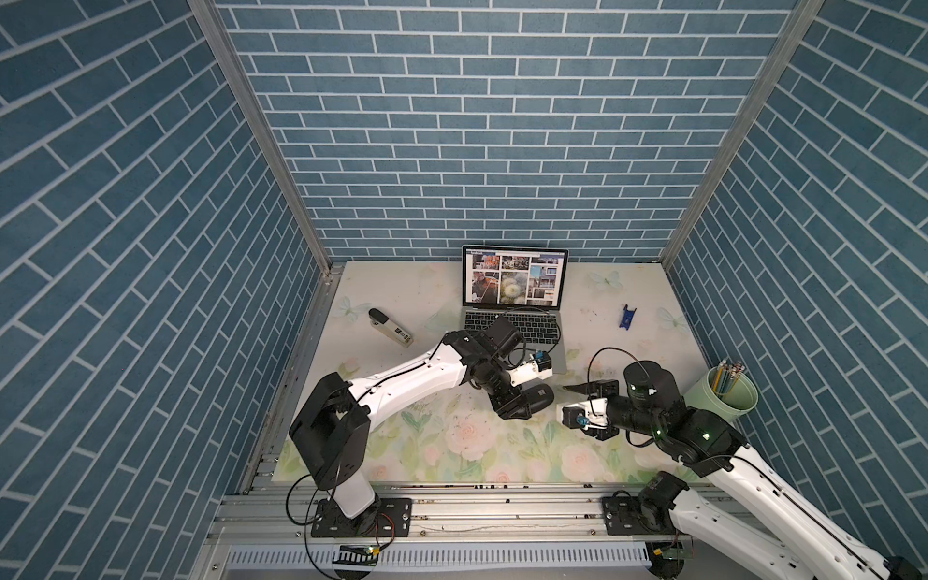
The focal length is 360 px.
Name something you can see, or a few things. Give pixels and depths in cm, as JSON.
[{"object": "grey black handheld remote", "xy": [378, 319], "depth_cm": 102.6}, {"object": "coloured pencils bundle", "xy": [727, 373], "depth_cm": 78.2}, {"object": "silver open laptop", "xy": [529, 282], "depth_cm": 104.8}, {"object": "aluminium base rail", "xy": [443, 514], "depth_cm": 77.0}, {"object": "blue plastic clip", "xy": [628, 314], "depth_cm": 108.3}]
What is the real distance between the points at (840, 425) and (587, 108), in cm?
83.6
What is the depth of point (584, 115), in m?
0.879
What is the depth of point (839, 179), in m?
0.660
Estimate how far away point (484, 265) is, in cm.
102.8
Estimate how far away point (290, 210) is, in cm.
105.8
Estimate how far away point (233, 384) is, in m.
0.806
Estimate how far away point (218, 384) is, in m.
0.761
